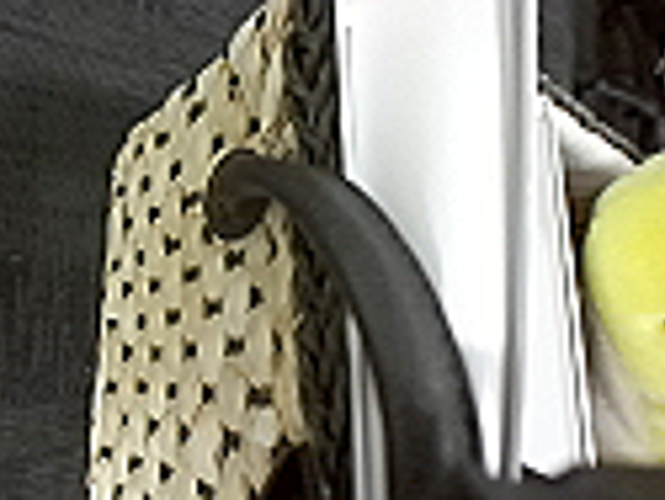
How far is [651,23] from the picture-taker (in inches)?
69.44

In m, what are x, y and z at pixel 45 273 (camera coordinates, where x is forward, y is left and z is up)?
(0.503, 0.317, -0.026)

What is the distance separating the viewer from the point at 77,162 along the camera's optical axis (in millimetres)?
535

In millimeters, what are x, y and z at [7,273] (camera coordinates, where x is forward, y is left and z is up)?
(478, 343, -25)

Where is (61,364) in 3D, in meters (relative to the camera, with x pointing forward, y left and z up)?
(0.510, 0.305, -0.129)

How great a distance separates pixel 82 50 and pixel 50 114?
0.298 feet

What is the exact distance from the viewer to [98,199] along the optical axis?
1.804ft

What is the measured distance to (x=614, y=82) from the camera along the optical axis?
159.9 cm

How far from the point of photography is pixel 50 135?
0.52 m

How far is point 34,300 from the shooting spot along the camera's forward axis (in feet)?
1.62

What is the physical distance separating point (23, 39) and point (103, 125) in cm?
11.6

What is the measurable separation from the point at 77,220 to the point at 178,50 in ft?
0.90

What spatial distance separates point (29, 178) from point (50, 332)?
0.17 metres

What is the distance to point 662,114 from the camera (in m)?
1.53

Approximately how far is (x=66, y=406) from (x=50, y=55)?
398 millimetres

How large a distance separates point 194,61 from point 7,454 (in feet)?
1.75

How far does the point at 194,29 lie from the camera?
65.9 centimetres

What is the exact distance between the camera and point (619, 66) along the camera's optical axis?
5.291ft
